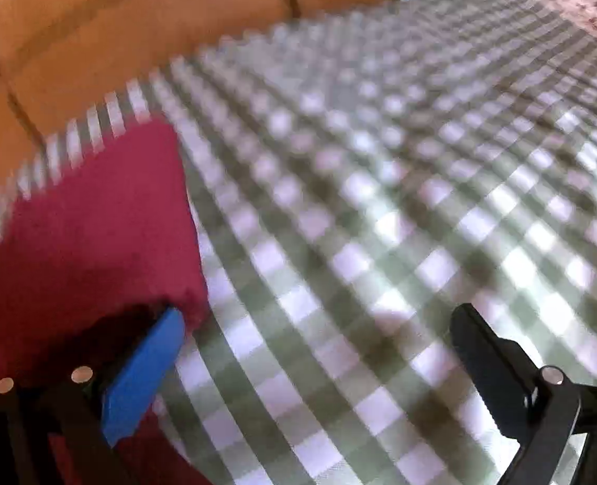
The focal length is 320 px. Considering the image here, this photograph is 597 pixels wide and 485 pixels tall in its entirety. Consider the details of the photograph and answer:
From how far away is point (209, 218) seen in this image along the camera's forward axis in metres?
0.186

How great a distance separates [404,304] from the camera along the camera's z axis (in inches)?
5.11

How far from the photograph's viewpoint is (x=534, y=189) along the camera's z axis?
14.6cm

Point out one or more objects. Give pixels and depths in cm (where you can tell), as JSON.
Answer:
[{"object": "garment", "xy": [70, 234]}, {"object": "checked cloth", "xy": [421, 208], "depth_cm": 15.1}]

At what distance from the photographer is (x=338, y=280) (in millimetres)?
144

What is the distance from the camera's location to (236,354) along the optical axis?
13.8cm

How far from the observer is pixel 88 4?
9.09 inches

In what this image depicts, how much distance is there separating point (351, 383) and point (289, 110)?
0.592 feet

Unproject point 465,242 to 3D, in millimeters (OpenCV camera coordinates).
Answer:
(76, 1, 135)

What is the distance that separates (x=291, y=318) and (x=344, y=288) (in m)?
0.027

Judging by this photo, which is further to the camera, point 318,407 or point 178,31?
point 178,31

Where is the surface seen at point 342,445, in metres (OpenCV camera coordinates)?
(0.016, 0.080, 0.108)

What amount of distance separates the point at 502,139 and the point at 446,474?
19.6 cm

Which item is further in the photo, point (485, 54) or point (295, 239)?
point (485, 54)

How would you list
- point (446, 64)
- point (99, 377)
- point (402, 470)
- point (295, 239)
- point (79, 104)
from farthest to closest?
point (79, 104), point (446, 64), point (295, 239), point (402, 470), point (99, 377)

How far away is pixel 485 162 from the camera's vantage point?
6.40 inches

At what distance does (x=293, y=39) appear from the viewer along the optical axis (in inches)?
11.64
